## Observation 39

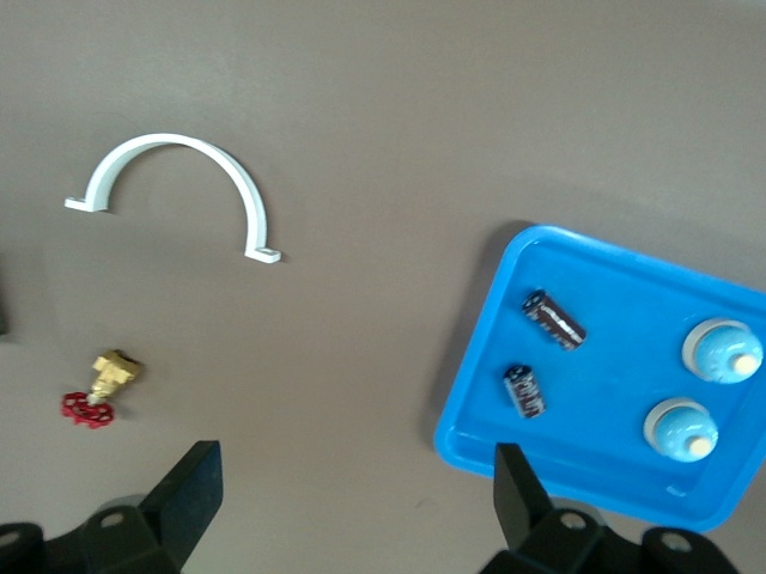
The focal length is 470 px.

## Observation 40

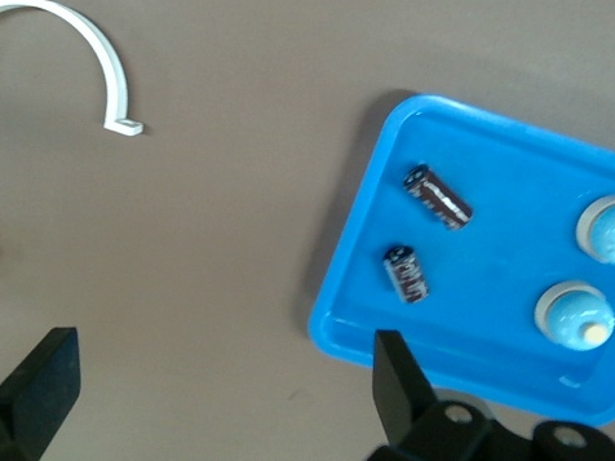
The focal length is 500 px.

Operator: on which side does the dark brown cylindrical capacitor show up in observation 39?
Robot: Right
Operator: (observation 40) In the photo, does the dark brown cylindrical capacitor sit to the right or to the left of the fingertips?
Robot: Right
